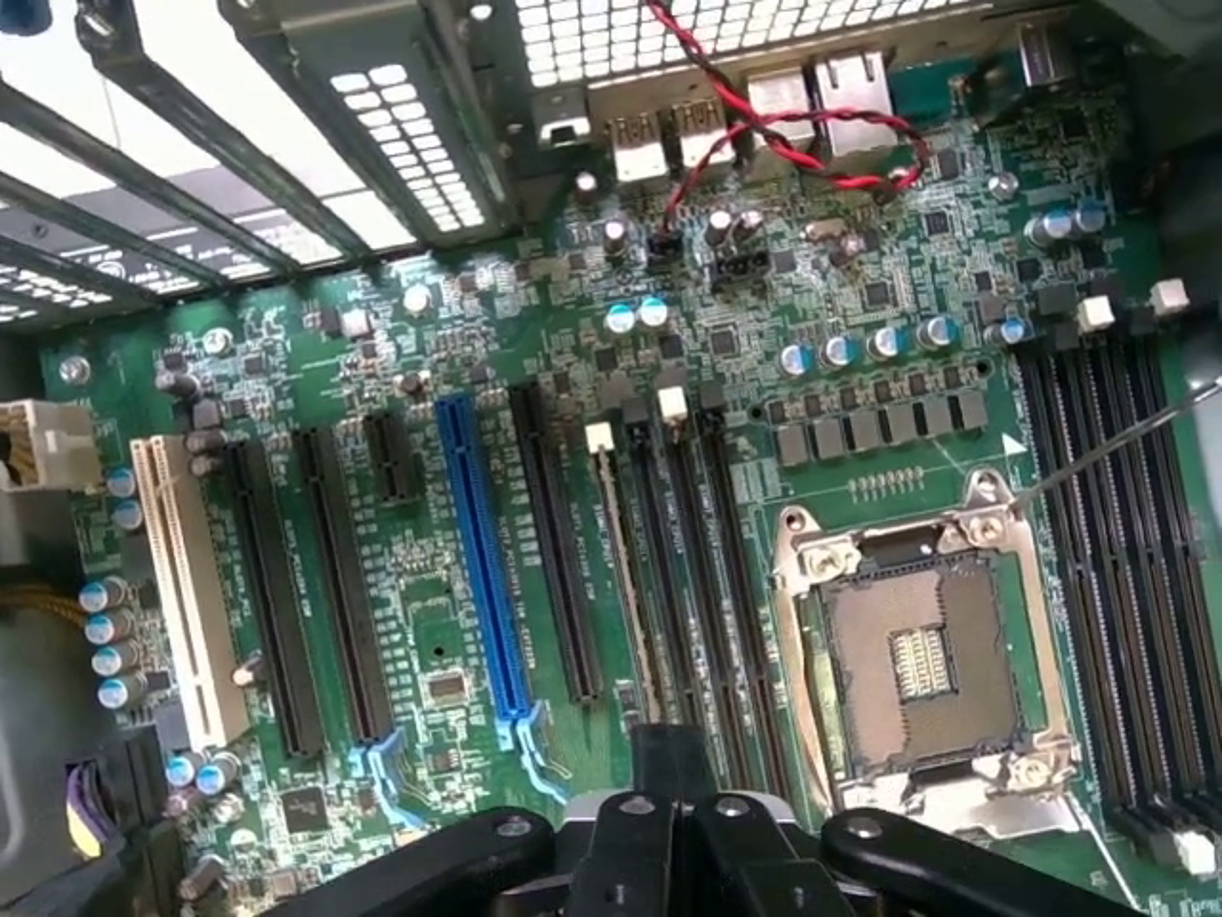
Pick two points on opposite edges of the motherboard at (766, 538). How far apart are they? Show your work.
Real span: about 32.0 cm
Edge pixels: (98, 646), (1201, 468)
Apparent span = sqrt((1201 - 98)^2 + (646 - 468)^2) = 1117 px
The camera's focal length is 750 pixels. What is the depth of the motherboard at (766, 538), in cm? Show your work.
Distance from the camera = focal length * real span / apparent span = 750 * 32.0 / 1117 = 21.5 cm
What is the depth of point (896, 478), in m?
0.215
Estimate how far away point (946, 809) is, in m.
0.210
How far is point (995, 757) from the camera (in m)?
0.215
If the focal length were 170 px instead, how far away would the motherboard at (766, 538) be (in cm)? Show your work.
Distance from the camera = focal length * real span / apparent span = 170 * 32.0 / 1117 = 4.9 cm
